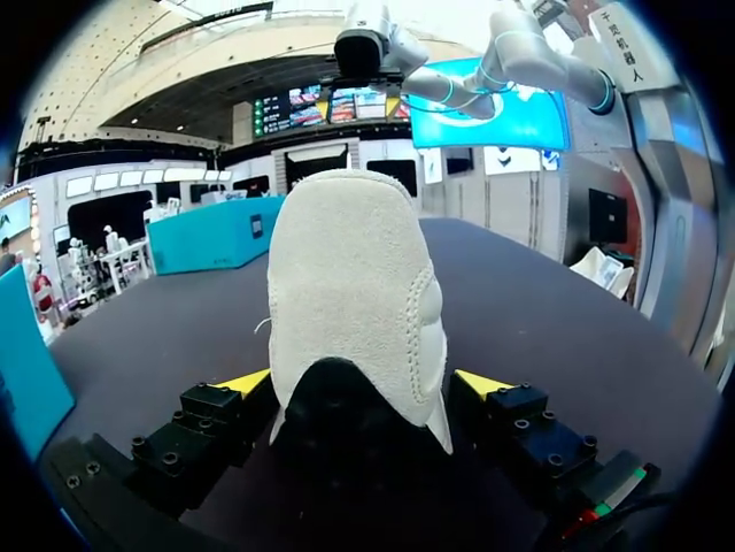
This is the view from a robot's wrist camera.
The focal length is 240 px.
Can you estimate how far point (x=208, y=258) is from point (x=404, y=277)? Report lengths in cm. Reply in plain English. Measured in 3D, the distance from point (x=404, y=277) to point (x=208, y=258) is 52.0 cm.
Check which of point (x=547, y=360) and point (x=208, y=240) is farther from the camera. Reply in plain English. Of point (x=547, y=360) and point (x=208, y=240), the more distant from the viewpoint is point (x=208, y=240).
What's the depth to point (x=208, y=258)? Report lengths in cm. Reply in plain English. Point (x=208, y=258) sits 44.7 cm from the camera.
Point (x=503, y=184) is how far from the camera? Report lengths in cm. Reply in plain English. Point (x=503, y=184) has a depth from the camera of 358.6 cm.
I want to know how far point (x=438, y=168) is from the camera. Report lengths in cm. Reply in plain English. From where the picture was taken, point (x=438, y=168) is about 516.3 cm away.
